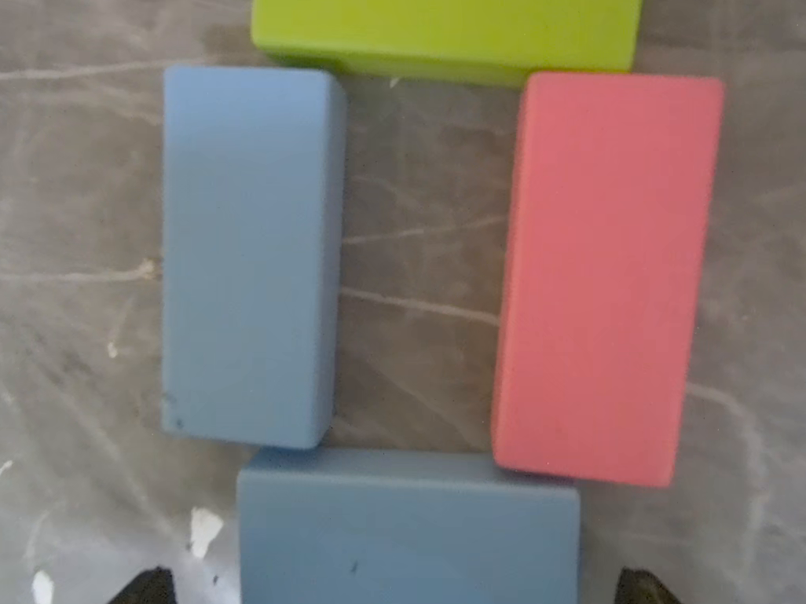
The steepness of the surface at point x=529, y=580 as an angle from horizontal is 2°.
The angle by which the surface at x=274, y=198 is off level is 0°.
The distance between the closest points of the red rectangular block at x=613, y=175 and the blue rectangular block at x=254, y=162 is 1.1 in.
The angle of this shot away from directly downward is 9°.
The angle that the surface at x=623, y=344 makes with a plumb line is 89°.
